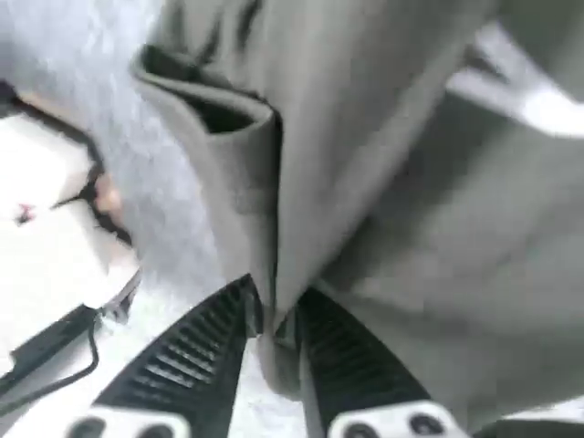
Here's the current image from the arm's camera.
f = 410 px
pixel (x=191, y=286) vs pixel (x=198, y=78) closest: pixel (x=198, y=78)
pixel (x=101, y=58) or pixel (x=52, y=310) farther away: pixel (x=52, y=310)
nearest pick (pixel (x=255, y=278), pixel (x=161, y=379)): pixel (x=161, y=379)
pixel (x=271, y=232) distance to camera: 133 mm
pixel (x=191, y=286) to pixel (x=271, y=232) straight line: 90 mm
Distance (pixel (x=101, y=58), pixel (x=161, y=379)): 130 mm
